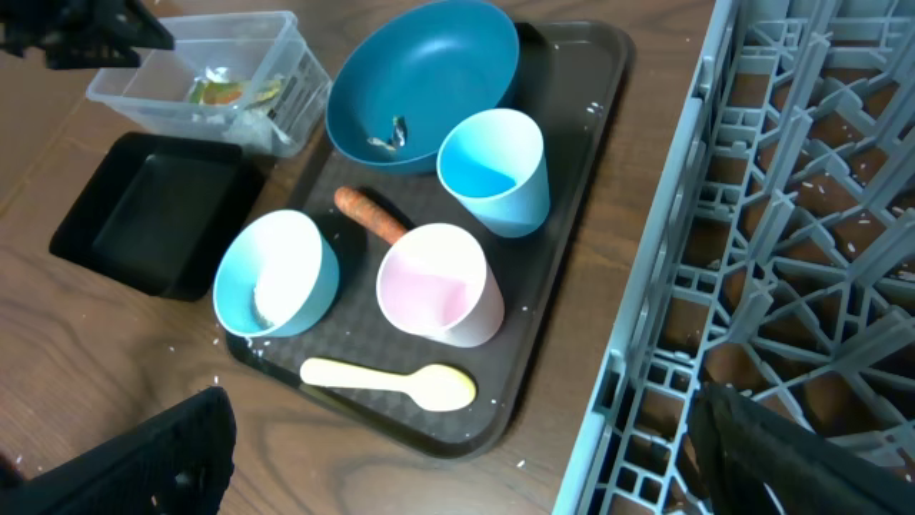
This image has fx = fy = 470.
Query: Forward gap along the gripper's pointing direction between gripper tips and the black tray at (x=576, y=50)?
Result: approximately 16.2 inches
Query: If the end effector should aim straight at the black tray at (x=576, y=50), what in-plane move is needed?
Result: right by 4.5 inches; up by 2.6 inches
